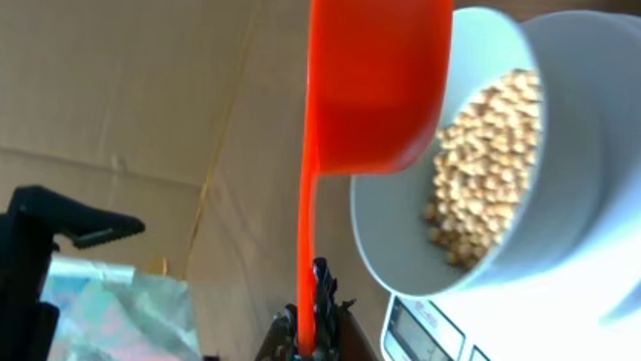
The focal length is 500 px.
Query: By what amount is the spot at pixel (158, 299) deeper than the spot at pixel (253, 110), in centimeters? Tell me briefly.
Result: 25.2 cm farther.
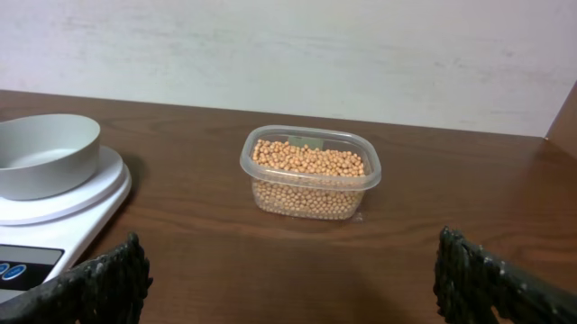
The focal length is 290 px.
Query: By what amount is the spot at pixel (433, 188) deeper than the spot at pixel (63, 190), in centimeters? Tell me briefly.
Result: 14.3 cm farther.
